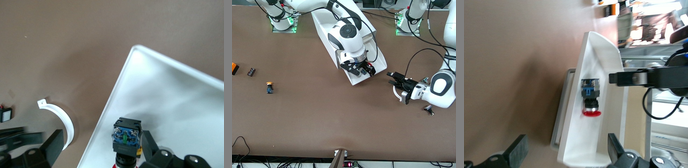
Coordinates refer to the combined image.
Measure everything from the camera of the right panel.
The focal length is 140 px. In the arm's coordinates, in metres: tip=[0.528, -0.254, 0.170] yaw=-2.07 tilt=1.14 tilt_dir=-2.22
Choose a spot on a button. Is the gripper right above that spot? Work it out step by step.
Button: pixel (590, 96)
Spot straight below the gripper: (479, 113)
Gap right in the image ≈ 0.125 m
Gap up in the image ≈ 0.013 m
Image right, in the arm's axes = (cos(yaw), sin(yaw)) = (cos(-2.07), sin(-2.07)) = (-0.479, -0.878)
Image up, in the arm's axes = (-sin(yaw), cos(yaw)) = (0.878, -0.479)
Move = gap right × image right + gap up × image up = 0.125 × (-0.479, -0.878) + 0.013 × (0.878, -0.479) = (-0.048, -0.116) m
Target = tip + move = (0.528, -0.254) + (-0.048, -0.116) = (0.480, -0.370) m
Length of the move = √((-0.048)² + (-0.116)²) = 0.126 m
Lined up (within 0.02 m)? 0.126 ≥ 0.02, so no
